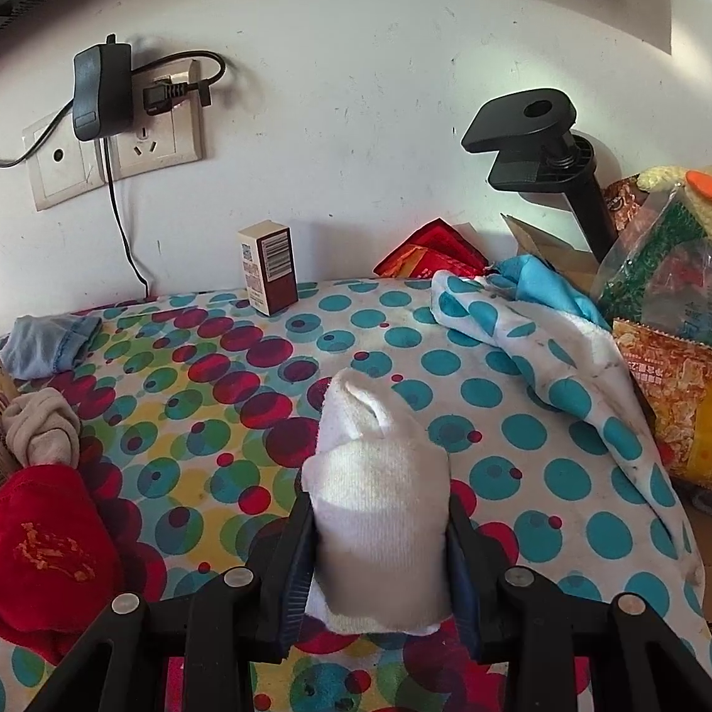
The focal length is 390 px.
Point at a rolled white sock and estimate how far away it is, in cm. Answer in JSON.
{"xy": [377, 513], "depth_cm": 9.4}
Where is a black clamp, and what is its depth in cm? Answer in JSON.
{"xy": [543, 142], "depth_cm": 17.2}
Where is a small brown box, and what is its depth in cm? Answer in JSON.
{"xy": [270, 268], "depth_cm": 24.6}
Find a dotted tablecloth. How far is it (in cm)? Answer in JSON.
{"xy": [506, 432], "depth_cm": 18.9}
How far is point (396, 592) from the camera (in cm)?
9.1
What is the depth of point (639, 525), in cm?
14.4
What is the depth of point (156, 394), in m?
0.208
